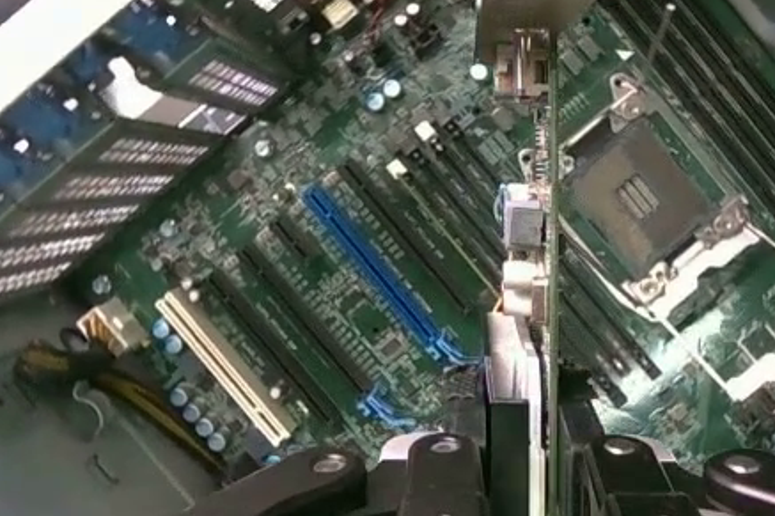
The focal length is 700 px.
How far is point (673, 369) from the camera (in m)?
0.33
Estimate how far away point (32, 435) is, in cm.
25.4
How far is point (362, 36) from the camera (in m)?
0.32
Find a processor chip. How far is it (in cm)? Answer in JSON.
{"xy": [646, 206], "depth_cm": 32.8}
